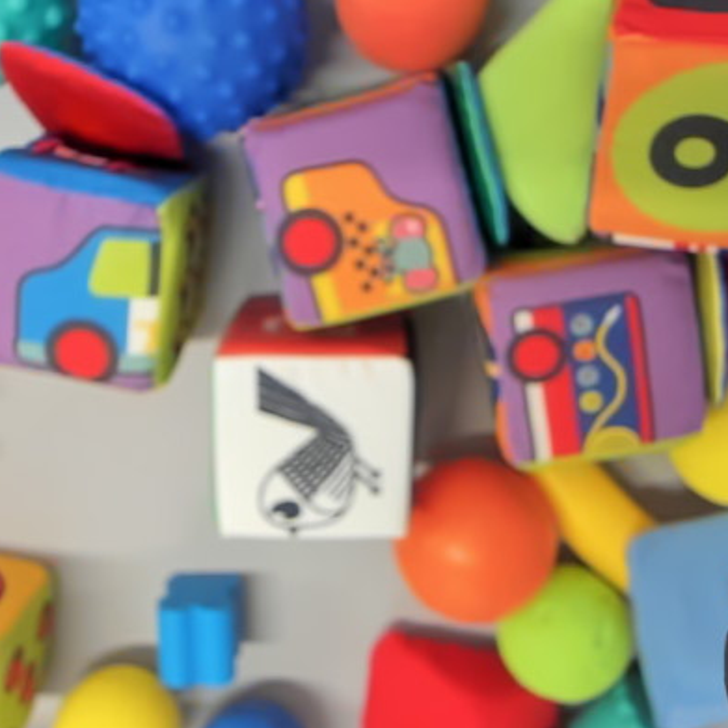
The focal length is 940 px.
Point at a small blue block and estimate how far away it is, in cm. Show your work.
Pixel: (203, 626)
Edge pixels: (157, 632), (239, 632)
Span in pixels = 239 − 157 = 82 px
Physical span ≈ 3.8 cm
Depth = focal length × physical span ÷ span in pixels = 940 × 3.8 ÷ 82 = 43.6 cm
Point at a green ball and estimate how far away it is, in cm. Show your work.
Pixel: (566, 633)
Edge pixels: (524, 686), (617, 594)
Span in pixels = √((617 − 524)² + (686 − 594)²) = 131 px
Physical span ≈ 5.8 cm
Depth = focal length × physical span ÷ span in pixels = 940 × 5.8 ÷ 131 = 41.6 cm
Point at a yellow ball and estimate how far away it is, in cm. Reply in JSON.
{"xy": [112, 723], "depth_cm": 43.7}
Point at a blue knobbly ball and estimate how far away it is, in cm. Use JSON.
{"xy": [192, 8], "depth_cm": 32.5}
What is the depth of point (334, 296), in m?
0.351
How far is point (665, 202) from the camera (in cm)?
31.7
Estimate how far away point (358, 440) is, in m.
0.367
